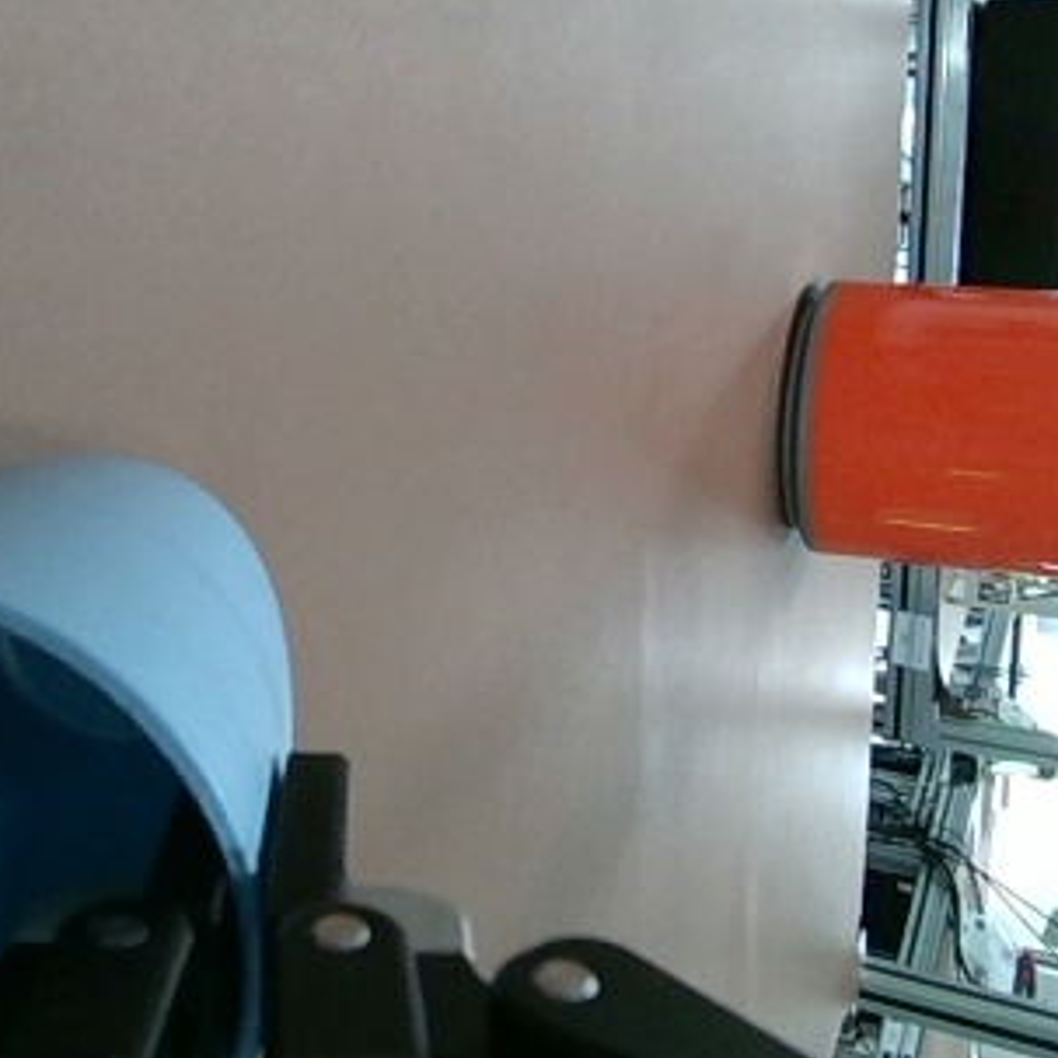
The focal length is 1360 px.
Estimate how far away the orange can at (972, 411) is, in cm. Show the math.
True span ≈ 16.5 cm
Edge pixels: (959, 564), (983, 286)
Span in pixels = √((983 - 959)² + (564 - 286)²) = 279 px
Depth = focal length · true span / span in pixels = 1360 · 16.5 / 279 = 80.4 cm
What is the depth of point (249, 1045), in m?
0.131
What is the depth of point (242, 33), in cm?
29.5
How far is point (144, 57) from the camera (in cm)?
26.6
